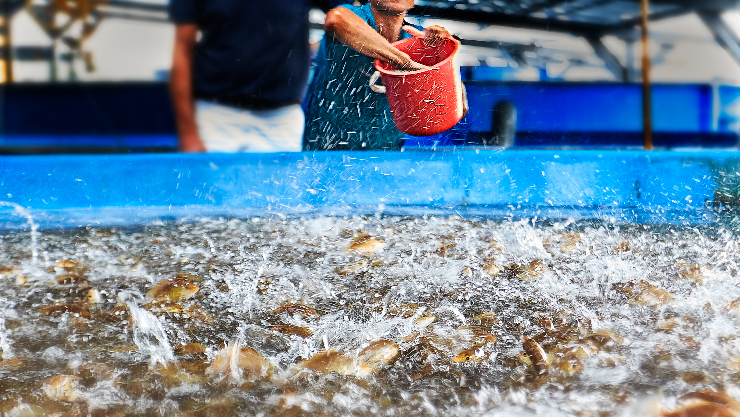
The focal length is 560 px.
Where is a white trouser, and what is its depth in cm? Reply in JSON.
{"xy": [250, 128], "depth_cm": 180.3}
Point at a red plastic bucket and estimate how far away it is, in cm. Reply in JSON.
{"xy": [424, 88], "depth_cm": 168.1}
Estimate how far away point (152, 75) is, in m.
1.78
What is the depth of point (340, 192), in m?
1.79
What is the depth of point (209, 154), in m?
1.73
